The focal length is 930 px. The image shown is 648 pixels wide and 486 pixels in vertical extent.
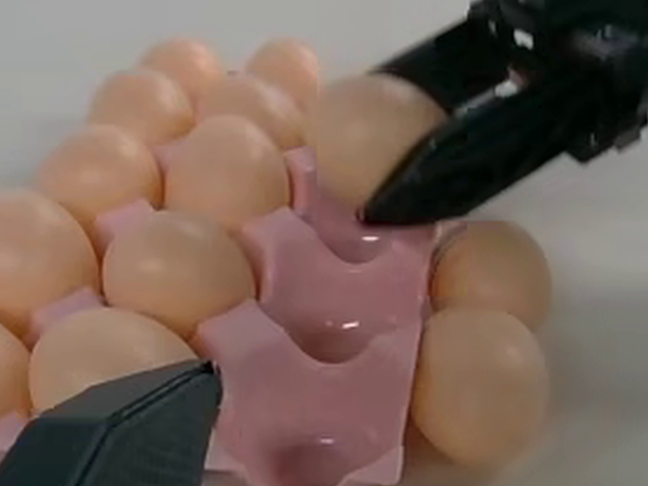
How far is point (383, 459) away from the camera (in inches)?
9.09

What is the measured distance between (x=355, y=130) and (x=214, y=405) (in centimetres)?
18.2

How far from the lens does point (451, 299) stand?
0.275 meters

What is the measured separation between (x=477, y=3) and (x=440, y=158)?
0.270 ft

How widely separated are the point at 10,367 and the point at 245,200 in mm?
91

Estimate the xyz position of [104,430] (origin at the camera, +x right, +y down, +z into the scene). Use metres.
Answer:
(-0.018, 0.015, 0.078)

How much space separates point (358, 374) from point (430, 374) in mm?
22

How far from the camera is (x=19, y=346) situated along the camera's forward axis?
259 millimetres

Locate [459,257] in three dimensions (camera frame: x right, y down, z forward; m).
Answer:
(0.041, 0.004, 0.282)

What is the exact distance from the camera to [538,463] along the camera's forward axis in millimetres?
245

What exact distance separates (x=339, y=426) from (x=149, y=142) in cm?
14.5

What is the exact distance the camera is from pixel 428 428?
0.233 meters

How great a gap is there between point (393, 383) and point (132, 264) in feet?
0.266

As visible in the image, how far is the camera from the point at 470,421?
0.228m

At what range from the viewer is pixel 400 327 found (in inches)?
10.01

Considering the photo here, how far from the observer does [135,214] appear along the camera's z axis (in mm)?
309

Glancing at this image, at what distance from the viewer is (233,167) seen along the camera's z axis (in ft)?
1.019

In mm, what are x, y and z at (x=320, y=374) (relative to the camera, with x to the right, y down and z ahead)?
(-1, 35, 249)
